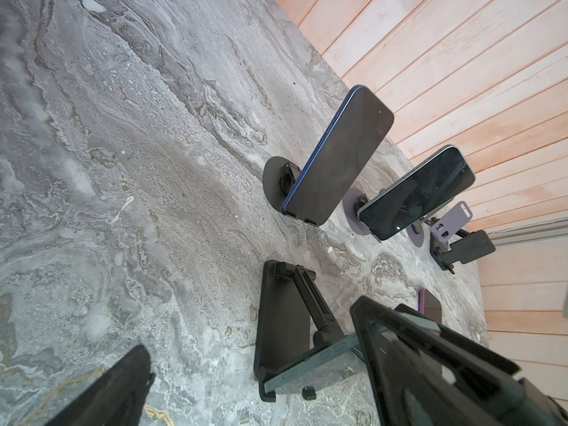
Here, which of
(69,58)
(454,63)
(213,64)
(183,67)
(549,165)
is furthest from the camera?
(549,165)

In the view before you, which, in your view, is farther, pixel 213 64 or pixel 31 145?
pixel 213 64

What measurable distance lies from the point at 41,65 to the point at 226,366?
0.294m

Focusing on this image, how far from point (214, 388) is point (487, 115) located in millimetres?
684

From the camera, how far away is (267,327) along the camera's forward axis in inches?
9.70

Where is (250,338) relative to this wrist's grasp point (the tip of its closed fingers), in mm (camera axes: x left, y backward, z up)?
(28, -145, -67)

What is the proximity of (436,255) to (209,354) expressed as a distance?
21.03 inches

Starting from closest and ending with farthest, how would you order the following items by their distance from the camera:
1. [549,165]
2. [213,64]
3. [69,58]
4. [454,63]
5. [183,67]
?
[69,58] < [183,67] < [213,64] < [454,63] < [549,165]

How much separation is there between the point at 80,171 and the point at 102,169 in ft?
0.052

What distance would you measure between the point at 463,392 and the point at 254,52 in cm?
41.8

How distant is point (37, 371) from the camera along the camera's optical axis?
0.465 feet

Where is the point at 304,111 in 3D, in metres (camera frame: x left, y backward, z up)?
(-0.032, -0.405, 0.158)

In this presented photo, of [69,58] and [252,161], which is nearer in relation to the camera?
[69,58]

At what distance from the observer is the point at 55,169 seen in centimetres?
17.6

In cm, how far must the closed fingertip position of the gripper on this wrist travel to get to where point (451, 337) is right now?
12.9

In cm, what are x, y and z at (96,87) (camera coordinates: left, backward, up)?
(17.5, -21.1, 10.9)

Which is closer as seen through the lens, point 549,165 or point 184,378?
point 184,378

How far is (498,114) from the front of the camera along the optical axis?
0.534 meters

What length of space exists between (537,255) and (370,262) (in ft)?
2.086

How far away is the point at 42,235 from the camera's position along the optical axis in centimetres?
16.1

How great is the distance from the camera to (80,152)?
0.622 feet

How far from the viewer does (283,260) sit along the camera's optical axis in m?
0.291

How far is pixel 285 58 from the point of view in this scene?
1.353 ft

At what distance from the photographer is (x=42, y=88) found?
185 mm

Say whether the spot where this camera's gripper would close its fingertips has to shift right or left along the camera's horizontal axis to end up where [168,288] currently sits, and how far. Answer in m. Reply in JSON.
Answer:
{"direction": "left", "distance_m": 0.096}

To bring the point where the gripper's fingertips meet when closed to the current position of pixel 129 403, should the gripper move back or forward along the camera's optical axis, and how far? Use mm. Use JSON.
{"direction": "back", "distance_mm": 18}

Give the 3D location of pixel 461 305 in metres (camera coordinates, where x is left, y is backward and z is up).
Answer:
(-0.413, -0.586, -0.205)
